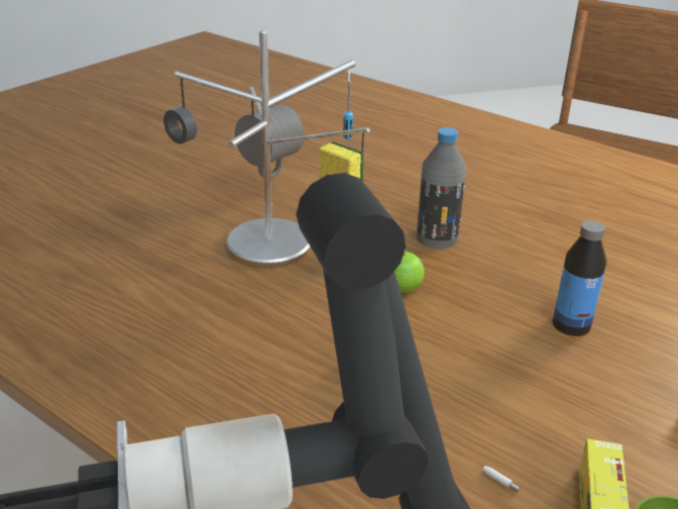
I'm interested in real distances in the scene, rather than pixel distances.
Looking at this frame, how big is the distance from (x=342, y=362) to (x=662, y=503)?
1.555 ft

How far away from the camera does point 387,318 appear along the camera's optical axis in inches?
20.62

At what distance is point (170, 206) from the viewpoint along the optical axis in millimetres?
1370

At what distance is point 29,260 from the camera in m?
1.218

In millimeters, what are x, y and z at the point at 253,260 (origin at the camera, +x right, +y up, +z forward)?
(-130, -8, 1209)

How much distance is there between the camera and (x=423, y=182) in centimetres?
123.2

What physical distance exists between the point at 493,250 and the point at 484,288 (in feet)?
0.364

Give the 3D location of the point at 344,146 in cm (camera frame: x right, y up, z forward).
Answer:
(0.8, 14.6, 107.3)

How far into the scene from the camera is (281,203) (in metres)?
1.388

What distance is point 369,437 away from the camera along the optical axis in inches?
21.77

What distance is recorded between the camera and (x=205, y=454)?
1.732ft

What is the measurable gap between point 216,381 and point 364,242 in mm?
564

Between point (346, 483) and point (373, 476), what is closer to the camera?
point (373, 476)

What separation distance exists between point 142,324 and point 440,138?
0.513m

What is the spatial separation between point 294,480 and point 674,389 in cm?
63.9

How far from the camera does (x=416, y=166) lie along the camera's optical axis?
152.8 centimetres

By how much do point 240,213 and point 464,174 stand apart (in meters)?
0.390

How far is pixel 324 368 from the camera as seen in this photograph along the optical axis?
101.8cm

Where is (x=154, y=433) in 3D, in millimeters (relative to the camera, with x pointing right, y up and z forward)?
(-212, -206, 915)
